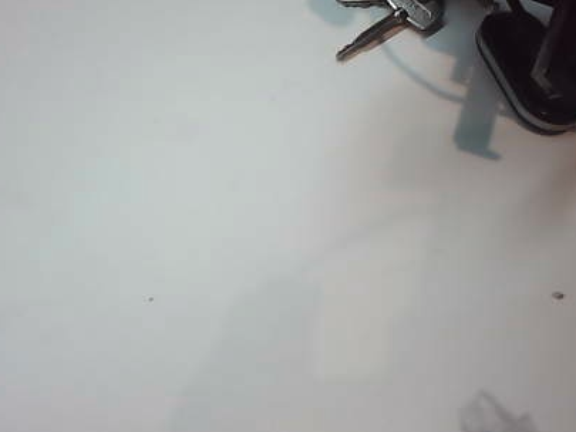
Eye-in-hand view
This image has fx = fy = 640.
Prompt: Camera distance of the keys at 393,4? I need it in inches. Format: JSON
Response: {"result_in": 12.6}

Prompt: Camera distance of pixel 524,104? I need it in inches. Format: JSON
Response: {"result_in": 11.5}

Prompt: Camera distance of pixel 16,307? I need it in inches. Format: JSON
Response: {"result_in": 9.2}

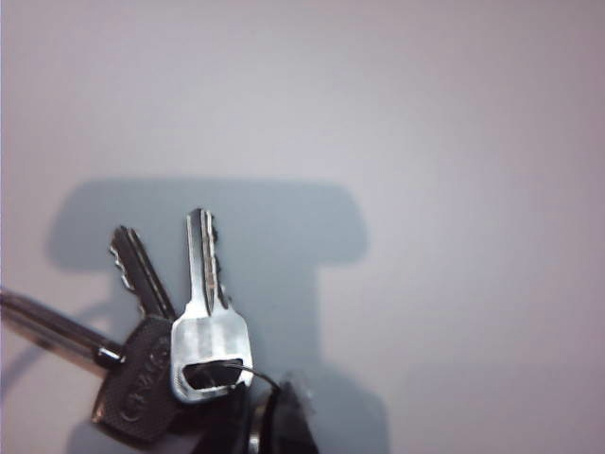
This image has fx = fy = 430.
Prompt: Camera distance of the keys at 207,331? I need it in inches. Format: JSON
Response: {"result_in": 4.2}

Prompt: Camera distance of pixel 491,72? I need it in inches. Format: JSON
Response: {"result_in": 5.8}

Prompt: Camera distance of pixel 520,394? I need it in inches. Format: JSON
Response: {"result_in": 5.0}

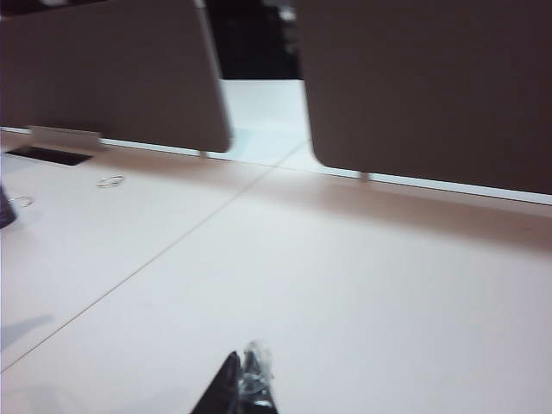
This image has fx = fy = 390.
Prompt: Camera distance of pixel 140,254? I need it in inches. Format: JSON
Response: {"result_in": 23.8}

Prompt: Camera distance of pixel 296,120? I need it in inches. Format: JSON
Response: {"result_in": 42.4}

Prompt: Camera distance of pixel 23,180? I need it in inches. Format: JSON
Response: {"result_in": 37.2}

